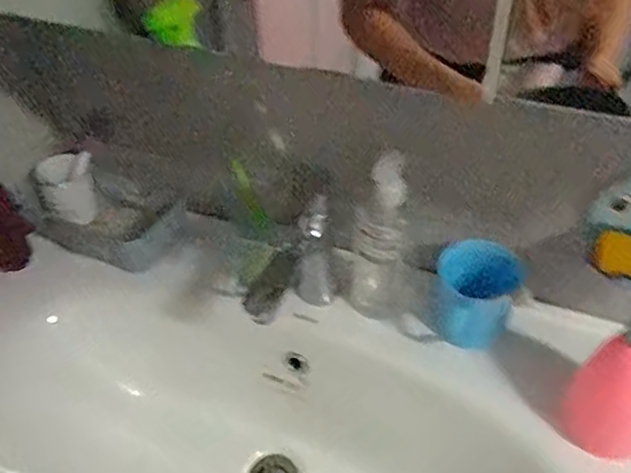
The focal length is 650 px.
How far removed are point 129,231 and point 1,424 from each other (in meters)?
0.268

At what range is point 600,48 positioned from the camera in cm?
101.3

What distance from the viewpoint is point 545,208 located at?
723mm

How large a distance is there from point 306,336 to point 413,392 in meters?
0.136

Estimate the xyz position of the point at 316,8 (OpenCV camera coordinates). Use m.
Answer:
(0.003, -0.511, 1.455)

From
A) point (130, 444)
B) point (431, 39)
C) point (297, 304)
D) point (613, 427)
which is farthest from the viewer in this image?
point (431, 39)

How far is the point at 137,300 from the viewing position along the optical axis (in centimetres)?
79.7

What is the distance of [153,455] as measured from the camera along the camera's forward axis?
2.658 feet

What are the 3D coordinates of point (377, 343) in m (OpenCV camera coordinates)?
(0.071, 0.122, 0.739)

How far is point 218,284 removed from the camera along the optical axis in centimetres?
78.0

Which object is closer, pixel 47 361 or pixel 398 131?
pixel 398 131

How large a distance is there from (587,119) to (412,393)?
1.151 feet

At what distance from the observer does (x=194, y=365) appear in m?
0.806

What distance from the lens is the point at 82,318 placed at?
2.588ft

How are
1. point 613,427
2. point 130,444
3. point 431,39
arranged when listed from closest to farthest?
1. point 613,427
2. point 130,444
3. point 431,39

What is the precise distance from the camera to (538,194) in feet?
2.340

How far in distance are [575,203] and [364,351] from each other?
0.288m

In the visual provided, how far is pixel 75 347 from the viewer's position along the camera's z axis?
0.789m

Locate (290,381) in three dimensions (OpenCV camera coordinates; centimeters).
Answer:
(-3.0, 17.3, 77.3)

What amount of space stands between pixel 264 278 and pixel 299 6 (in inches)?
36.61

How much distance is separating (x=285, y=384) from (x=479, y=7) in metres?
0.629

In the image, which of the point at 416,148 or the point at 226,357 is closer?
the point at 416,148

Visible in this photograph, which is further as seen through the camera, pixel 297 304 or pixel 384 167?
pixel 297 304
